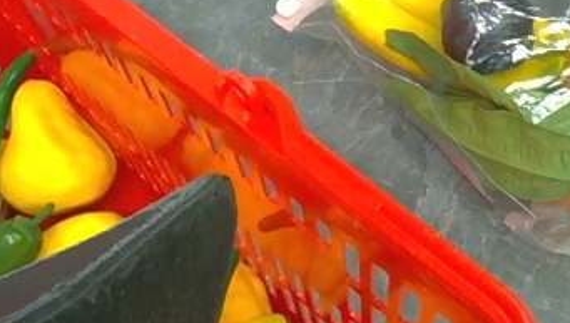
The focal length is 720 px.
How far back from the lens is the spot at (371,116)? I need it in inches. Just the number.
21.8
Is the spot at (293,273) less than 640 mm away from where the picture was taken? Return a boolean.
true
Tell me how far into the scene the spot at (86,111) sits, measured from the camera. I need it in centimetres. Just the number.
53.0
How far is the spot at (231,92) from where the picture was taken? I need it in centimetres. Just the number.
29.2
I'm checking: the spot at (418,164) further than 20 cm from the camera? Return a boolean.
true
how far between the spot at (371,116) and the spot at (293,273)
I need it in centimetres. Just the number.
19.5
